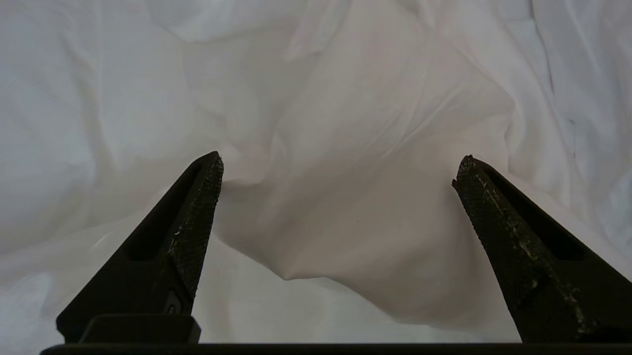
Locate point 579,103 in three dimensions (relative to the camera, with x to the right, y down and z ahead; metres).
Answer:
(0.263, -0.075, 0.317)

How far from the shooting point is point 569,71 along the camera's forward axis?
0.323m

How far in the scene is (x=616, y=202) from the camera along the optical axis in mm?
307

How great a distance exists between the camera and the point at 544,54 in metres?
0.336

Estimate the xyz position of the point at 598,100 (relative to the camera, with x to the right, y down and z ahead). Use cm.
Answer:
(27.8, -7.8, 31.3)

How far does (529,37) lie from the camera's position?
34.0 cm

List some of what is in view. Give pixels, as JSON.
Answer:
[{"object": "duvet", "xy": [355, 232]}]

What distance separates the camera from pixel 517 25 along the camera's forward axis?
0.339 meters

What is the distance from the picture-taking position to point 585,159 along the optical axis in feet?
1.022

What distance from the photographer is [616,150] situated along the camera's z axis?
308mm

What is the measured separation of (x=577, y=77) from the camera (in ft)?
1.052
